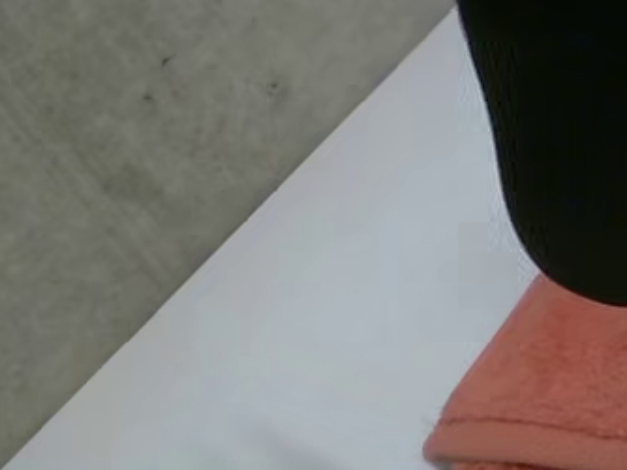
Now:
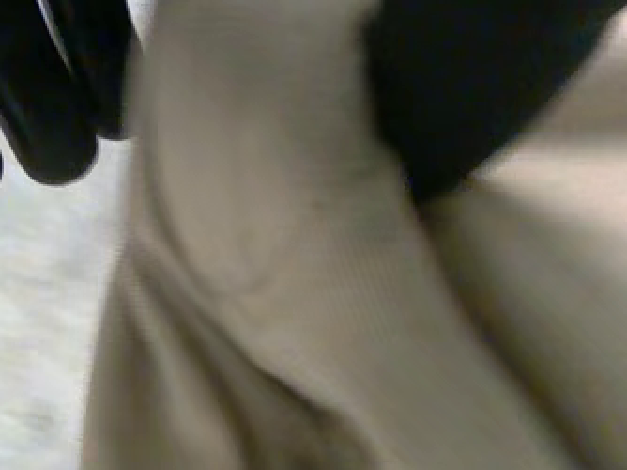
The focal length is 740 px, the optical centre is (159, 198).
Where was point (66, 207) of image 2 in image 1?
out of view
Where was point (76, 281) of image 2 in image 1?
out of view
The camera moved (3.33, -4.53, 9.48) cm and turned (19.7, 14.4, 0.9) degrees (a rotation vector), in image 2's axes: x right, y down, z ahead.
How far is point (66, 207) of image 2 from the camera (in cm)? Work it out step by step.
In image 1: out of view, so can't triangulate
Depth by eye ≈ 73.2 cm
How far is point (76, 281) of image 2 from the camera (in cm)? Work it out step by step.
In image 1: out of view, so can't triangulate
Depth by eye ≈ 71.1 cm
